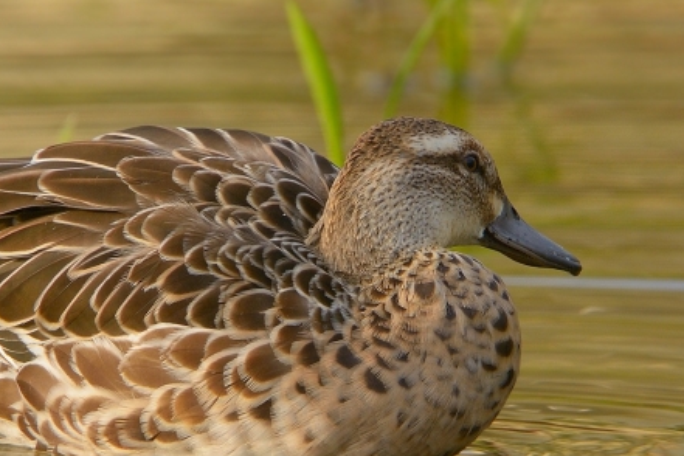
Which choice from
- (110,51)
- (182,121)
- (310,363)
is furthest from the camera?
(110,51)

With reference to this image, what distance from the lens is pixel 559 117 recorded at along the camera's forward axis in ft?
42.8

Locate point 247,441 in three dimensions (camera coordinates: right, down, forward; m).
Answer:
(-0.31, 0.70, 7.44)

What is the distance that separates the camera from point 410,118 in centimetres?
793

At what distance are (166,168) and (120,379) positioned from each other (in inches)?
32.4

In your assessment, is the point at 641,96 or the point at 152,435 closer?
the point at 152,435

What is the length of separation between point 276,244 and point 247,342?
43cm

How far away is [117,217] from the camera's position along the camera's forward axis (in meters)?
7.89

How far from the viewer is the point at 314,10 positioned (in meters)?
16.0

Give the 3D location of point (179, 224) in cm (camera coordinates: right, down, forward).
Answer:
(-56, -1, 774)

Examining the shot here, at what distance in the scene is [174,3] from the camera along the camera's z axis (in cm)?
1614

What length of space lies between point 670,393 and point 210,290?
1.94 metres

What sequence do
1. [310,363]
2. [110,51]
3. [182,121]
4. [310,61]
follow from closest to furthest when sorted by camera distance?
[310,363]
[310,61]
[182,121]
[110,51]

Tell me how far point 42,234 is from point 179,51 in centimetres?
676

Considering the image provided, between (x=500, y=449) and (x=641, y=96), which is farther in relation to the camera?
(x=641, y=96)

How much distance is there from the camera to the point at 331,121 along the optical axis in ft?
31.0

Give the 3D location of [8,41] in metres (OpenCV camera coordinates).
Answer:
(-2.22, -1.24, 15.10)

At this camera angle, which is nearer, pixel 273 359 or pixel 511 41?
pixel 273 359

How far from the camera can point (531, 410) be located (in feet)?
27.6

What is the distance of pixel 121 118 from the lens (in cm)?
1273

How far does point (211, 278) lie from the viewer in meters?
7.57

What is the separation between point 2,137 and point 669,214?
148 inches

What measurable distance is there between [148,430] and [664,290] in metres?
3.00
